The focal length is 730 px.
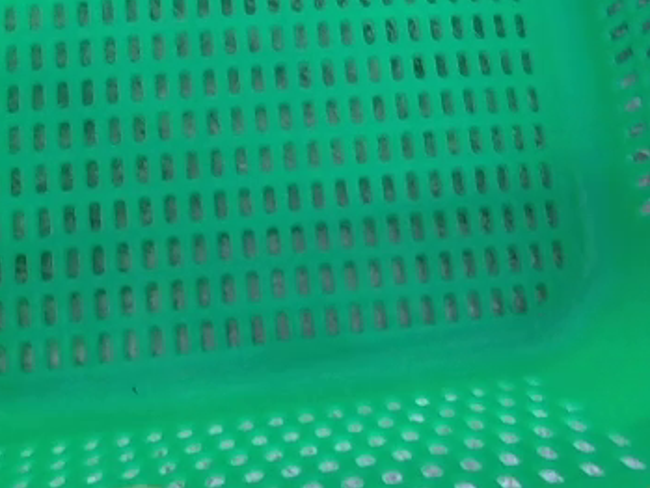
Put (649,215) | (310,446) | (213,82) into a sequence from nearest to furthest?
(310,446)
(649,215)
(213,82)

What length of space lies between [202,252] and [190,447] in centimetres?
5.7

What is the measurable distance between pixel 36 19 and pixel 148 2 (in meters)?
0.031

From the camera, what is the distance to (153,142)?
0.677ft

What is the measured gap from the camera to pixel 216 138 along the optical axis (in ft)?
0.679

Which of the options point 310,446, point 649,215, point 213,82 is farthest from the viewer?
point 213,82

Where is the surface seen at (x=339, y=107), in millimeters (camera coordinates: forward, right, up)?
(209, 5, 39)

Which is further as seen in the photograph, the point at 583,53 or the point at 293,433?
the point at 583,53

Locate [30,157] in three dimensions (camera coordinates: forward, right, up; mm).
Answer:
(204, -79, 23)

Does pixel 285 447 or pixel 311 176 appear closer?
pixel 285 447

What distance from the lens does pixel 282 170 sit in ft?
0.674

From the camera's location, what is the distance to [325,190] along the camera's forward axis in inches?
8.06

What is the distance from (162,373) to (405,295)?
2.64 inches

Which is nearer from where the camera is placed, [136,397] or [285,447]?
[285,447]

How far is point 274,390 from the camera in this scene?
0.635 ft

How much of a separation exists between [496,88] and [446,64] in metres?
0.016

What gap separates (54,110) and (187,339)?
0.239 feet

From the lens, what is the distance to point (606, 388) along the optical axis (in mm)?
174

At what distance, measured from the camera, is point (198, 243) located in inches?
8.00

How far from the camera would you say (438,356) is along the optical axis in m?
0.197

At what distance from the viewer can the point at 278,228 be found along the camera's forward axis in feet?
0.666

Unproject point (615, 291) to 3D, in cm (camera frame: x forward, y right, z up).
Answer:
(19.9, 8.2, -1.3)
